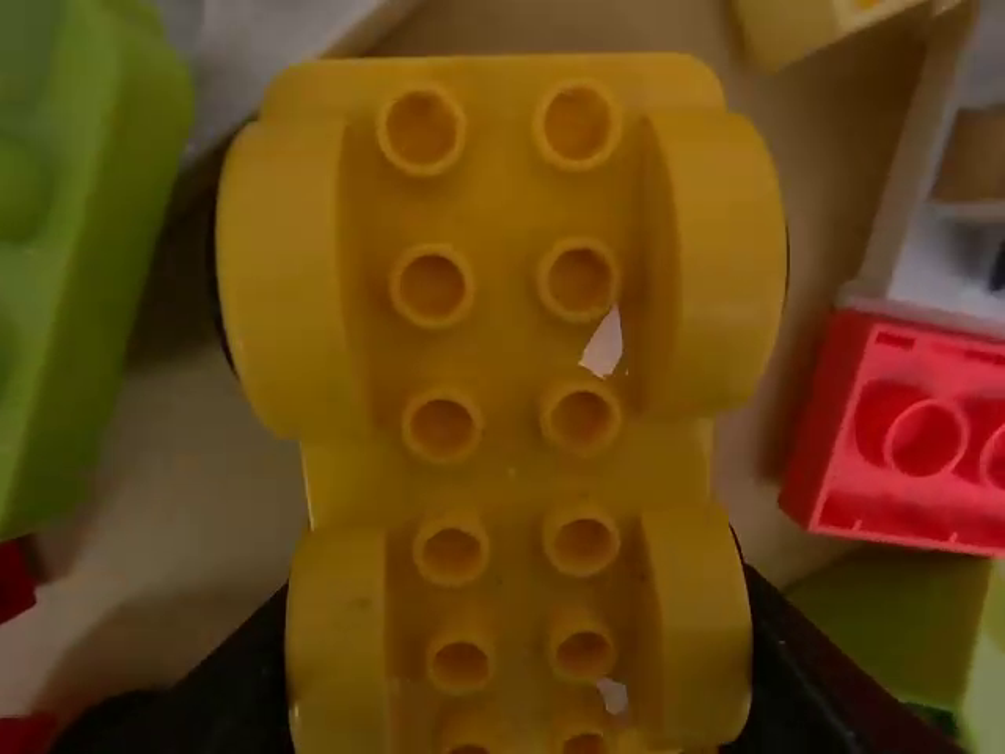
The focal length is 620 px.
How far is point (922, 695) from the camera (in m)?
0.084
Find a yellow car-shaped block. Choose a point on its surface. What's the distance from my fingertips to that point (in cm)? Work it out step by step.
Where the fingertips would meet: pixel (519, 605), depth ≈ 9.5 cm
Yellow car-shaped block: pixel (503, 354), depth ≈ 6.8 cm
Forward = object depth - fingertip depth = 6.8 - 9.5 = -2.7 cm
Right of the fingertips ≈ -0.2 cm
Down from the fingertips ≈ -3.8 cm
Straight-line distance = sqrt(forward^2 + right^2 + down^2) = sqrt((-2.7)^2 + (-0.2)^2 + (-3.8)^2) = 4.7 cm
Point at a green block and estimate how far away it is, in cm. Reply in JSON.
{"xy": [95, 267], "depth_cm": 5.6}
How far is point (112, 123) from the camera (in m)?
0.052
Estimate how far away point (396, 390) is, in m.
0.068
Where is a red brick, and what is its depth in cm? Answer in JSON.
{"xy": [903, 432], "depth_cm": 9.5}
